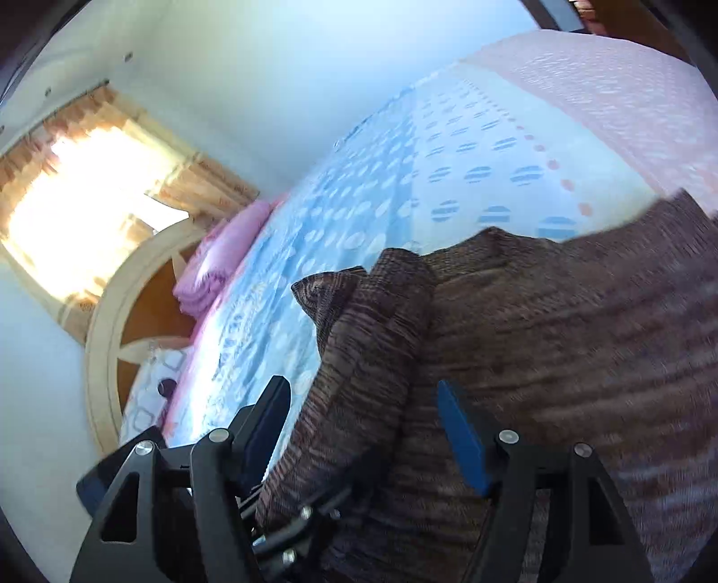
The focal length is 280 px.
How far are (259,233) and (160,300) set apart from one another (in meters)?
0.655

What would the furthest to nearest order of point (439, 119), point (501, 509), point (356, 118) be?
point (356, 118) > point (439, 119) > point (501, 509)

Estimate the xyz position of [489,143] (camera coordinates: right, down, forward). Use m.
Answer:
(0.149, -0.193, 0.254)

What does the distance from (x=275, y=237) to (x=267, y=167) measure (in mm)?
1808

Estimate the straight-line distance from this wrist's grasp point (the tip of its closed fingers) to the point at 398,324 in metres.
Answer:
0.040

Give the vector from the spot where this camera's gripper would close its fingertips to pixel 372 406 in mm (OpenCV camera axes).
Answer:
(4, 12, 1)

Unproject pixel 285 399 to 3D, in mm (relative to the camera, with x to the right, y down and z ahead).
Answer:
(-31, 37, 104)

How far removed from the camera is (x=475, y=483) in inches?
2.50

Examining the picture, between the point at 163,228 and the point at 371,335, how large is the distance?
169.4 centimetres

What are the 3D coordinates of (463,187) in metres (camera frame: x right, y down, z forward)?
(0.103, -0.123, 0.246)

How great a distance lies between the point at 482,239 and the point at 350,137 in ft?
3.498

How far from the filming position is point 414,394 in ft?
0.499

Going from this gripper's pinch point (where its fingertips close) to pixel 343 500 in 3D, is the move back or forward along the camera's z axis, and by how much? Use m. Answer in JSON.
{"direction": "back", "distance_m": 0.023}

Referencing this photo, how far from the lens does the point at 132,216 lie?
1.124m

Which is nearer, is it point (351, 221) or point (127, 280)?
point (351, 221)

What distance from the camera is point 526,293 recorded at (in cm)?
13.7

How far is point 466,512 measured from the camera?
91mm

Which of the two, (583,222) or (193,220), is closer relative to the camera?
(583,222)

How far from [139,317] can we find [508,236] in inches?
59.91

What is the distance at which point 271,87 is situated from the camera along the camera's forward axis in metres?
1.548

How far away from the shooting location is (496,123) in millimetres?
266

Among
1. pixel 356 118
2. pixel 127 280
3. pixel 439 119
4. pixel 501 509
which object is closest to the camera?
pixel 501 509

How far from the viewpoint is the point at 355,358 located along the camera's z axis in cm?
13.5

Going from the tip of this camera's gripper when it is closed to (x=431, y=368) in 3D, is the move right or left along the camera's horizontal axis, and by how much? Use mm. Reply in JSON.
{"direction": "right", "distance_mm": 40}

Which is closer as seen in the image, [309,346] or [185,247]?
[309,346]

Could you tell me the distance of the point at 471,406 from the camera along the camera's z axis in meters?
0.087

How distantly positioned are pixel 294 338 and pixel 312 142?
213.0 centimetres
